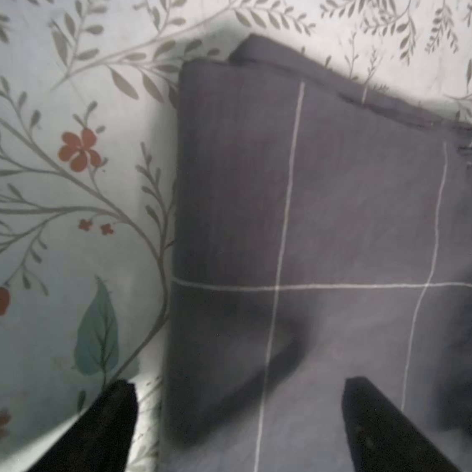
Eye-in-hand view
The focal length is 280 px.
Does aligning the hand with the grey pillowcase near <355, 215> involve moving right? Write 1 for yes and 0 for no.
1
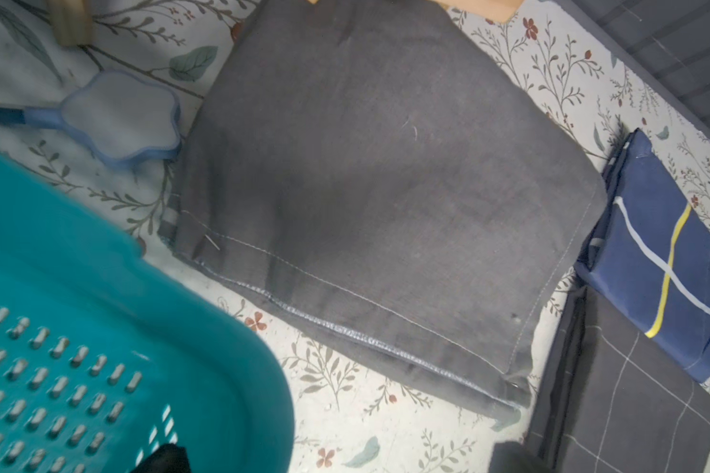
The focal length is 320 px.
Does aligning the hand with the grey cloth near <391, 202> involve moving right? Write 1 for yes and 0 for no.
1
